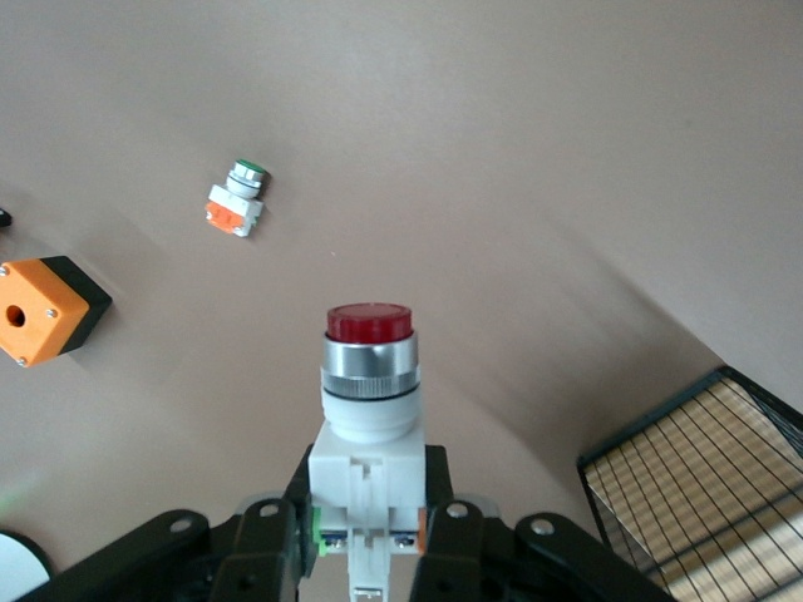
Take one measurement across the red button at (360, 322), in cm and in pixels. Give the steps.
Physical span: about 2.3 cm
Opposite edges: (328, 322), (410, 322)
Apparent span = 410 - 328 = 82 px
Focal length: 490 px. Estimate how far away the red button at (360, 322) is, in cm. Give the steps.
Depth = focal length * physical span / apparent span = 490 * 2.3 / 82 = 13.7 cm
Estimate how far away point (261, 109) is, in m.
0.43
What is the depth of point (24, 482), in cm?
57.3
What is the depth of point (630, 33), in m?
0.37
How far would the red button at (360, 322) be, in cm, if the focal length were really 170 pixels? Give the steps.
Depth = focal length * physical span / apparent span = 170 * 2.3 / 82 = 4.8 cm
